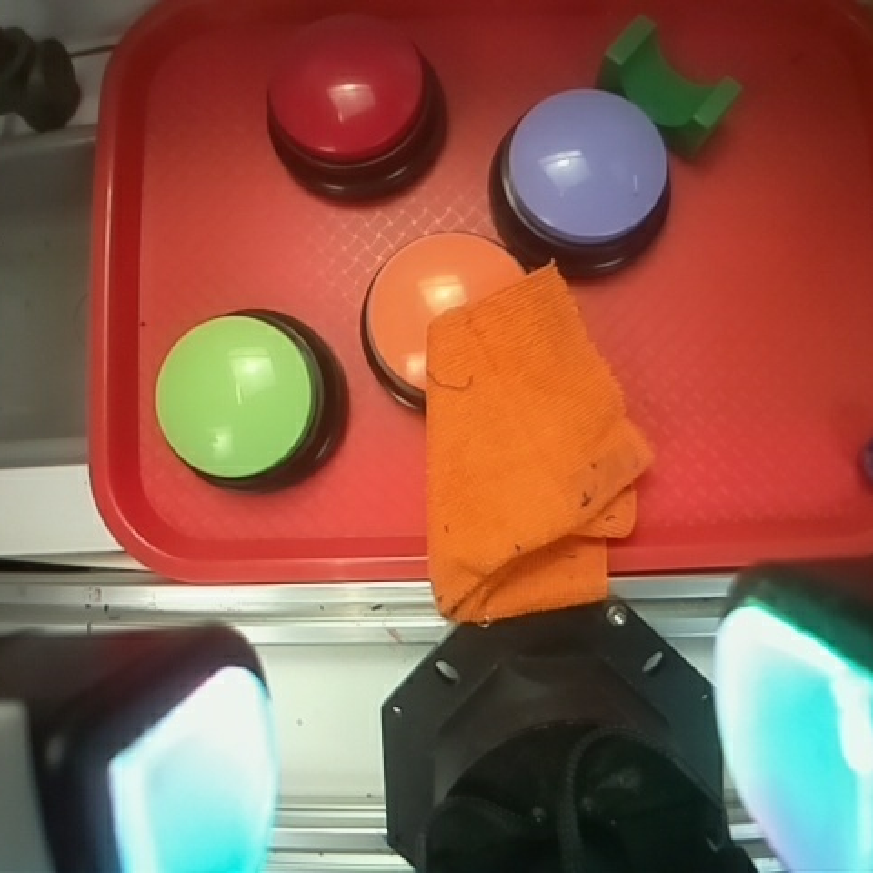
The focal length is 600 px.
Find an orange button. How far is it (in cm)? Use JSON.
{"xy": [424, 302], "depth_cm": 25.6}
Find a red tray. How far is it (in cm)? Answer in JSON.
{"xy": [766, 366], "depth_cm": 29.3}
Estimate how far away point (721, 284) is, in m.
0.29
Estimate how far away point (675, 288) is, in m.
0.29
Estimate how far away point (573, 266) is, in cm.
27.9
